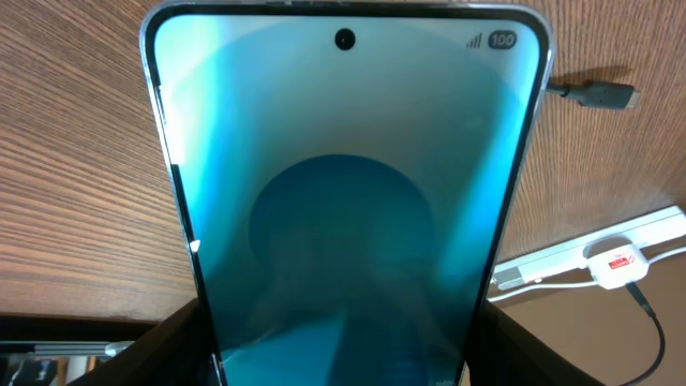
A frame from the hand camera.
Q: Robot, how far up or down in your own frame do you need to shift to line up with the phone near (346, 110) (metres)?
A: Up by 0.058 m.
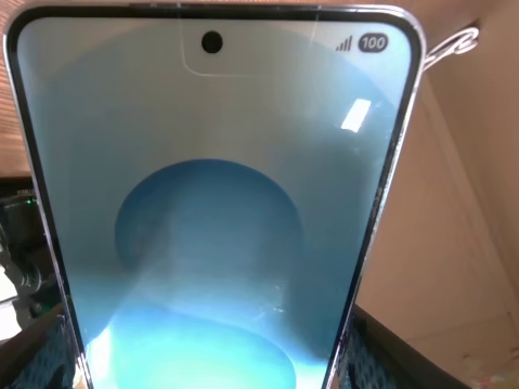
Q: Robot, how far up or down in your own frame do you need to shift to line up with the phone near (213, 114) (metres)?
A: Up by 0.057 m.
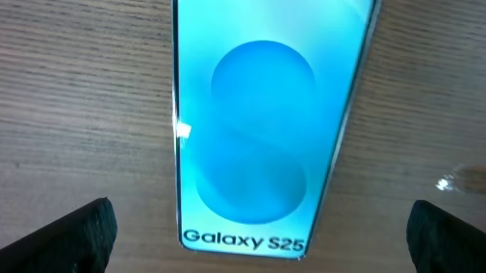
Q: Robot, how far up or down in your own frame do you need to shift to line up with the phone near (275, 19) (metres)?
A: Up by 0.051 m.
